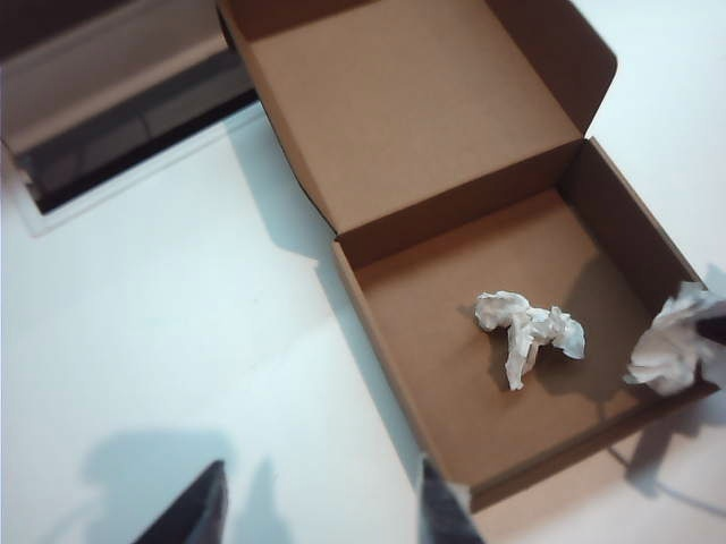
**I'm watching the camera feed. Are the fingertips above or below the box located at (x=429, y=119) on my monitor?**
below

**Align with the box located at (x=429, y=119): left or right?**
right

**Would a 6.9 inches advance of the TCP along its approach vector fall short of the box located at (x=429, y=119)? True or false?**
true

